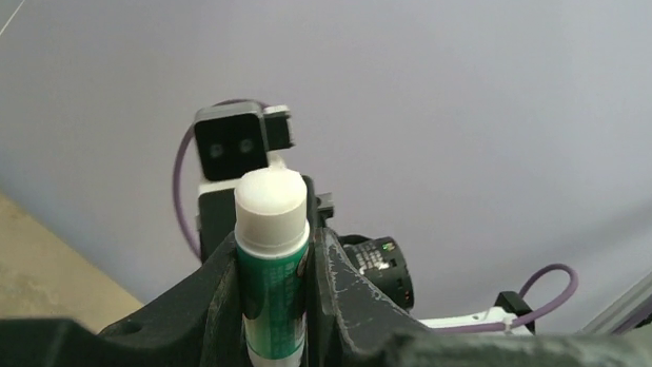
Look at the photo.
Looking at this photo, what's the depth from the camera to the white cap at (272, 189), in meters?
Roughly 0.110 m.
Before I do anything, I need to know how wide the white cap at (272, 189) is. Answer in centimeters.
Looks like 1.7 cm.
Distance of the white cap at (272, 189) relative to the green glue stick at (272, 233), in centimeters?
1.1 cm
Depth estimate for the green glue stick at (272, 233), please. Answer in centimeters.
About 10.8 cm from the camera.
